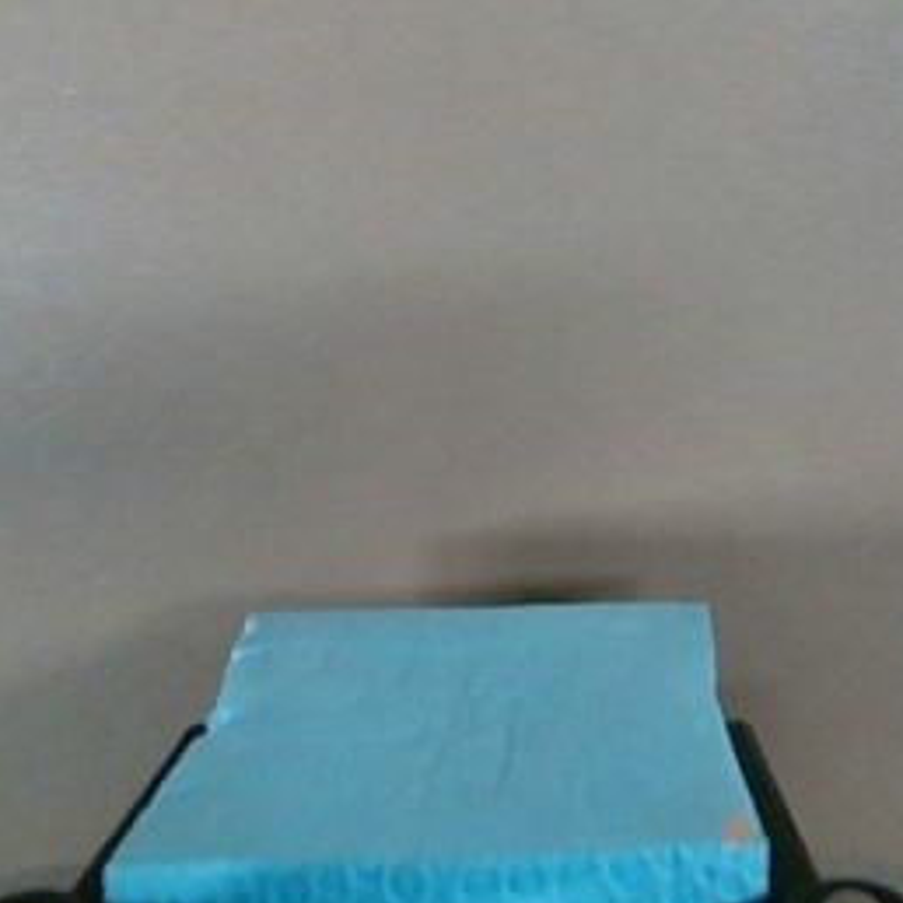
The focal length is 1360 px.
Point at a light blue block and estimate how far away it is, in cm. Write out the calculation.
Location: (449, 873)
Opposite edges: (113, 861), (764, 861)
Span in pixels = 764 - 113 = 651 px
Physical span: about 5.5 cm
Distance from the camera = focal length * physical span / span in pixels = 1360 * 5.5 / 651 = 11.5 cm
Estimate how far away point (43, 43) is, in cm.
20.0
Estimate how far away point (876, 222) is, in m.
0.196
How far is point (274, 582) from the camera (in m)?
0.204
